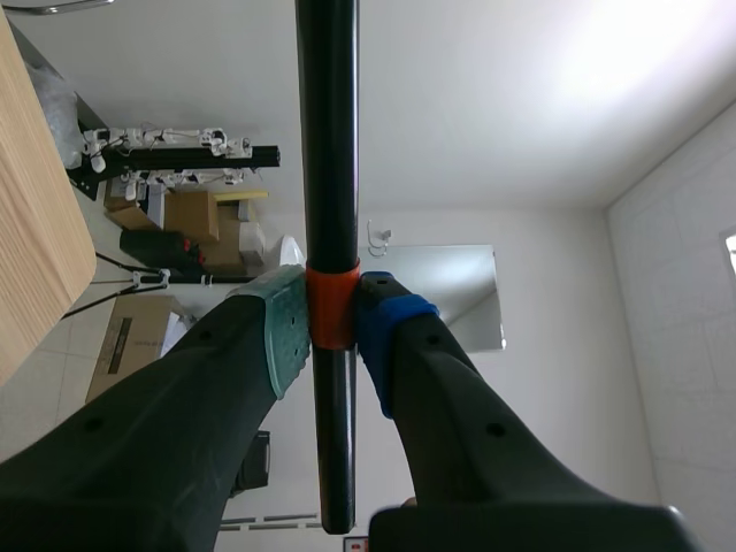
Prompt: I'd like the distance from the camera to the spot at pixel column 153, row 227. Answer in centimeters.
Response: 210.6

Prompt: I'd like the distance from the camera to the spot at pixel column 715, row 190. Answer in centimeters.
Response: 194.8

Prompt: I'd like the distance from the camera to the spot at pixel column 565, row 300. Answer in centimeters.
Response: 262.9

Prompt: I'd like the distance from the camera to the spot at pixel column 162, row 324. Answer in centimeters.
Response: 192.4

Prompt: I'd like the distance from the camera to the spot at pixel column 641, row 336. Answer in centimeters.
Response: 248.6

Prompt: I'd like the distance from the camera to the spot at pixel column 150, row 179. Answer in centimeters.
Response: 187.4

